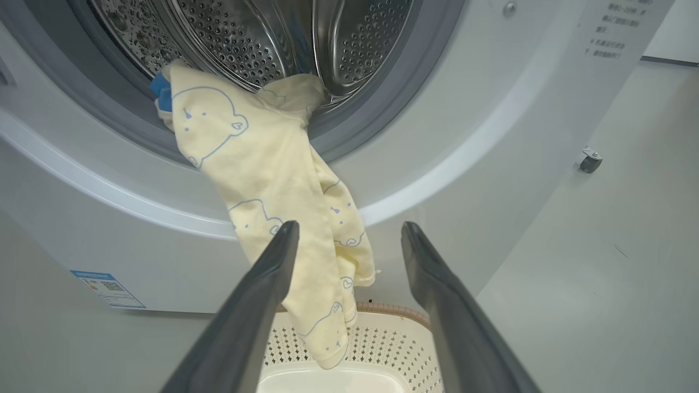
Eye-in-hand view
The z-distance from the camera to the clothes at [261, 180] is 22.1 cm.
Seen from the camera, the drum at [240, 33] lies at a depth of 48.6 cm.
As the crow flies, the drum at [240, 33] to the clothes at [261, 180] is 40.8 cm.
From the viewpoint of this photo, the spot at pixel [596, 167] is 82.4 cm away.
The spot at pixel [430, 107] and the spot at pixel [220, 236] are 24.4 cm apart.
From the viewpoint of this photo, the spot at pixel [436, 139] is 22.8 cm away.
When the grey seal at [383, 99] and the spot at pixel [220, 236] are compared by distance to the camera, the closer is the grey seal at [383, 99].
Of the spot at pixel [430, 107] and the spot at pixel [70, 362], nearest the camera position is the spot at pixel [430, 107].
